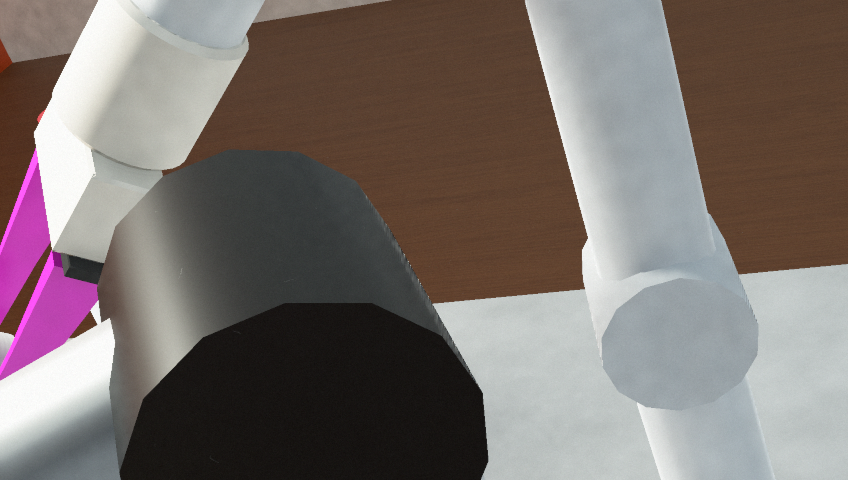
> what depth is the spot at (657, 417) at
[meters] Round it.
0.69 metres
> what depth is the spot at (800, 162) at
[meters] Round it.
2.84 metres
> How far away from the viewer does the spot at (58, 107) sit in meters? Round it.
0.60 metres
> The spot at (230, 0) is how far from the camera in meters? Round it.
0.57 metres
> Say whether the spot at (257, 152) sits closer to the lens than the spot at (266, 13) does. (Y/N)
Y
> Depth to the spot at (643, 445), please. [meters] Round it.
0.89 metres
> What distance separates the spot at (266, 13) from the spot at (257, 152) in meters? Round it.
4.30 metres
